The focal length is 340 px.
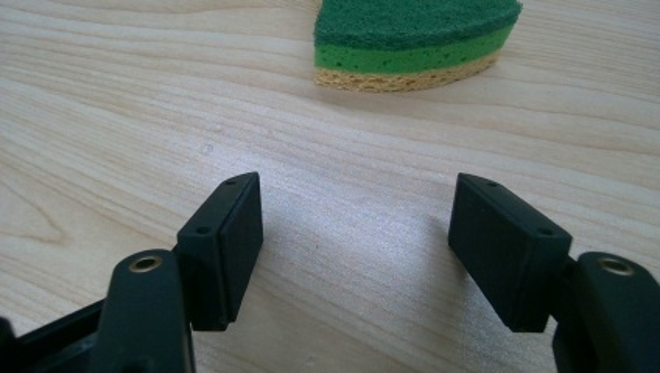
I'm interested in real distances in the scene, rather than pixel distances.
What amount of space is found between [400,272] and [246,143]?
2.82 inches

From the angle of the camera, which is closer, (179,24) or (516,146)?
(516,146)

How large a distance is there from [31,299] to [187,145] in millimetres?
66

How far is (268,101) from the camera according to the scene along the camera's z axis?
0.14 meters

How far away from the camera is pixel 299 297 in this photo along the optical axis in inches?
3.96

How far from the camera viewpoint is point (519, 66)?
148 millimetres

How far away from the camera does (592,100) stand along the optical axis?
5.48 inches

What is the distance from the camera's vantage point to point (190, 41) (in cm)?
15.4

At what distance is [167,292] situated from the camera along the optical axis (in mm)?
55

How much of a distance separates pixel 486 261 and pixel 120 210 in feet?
0.37

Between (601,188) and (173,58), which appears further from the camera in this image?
(173,58)

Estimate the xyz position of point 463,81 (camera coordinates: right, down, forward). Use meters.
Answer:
(0.057, -0.044, 0.143)

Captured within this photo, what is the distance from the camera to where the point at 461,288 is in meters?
0.10

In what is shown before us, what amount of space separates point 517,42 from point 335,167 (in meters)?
0.11

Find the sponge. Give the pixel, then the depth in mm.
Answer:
[413, 42], 119 mm

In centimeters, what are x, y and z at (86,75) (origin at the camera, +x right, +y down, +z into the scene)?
(-10.4, -4.8, 14.4)

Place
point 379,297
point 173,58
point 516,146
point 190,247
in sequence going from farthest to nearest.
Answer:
point 173,58 → point 516,146 → point 379,297 → point 190,247

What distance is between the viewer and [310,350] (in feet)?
0.31
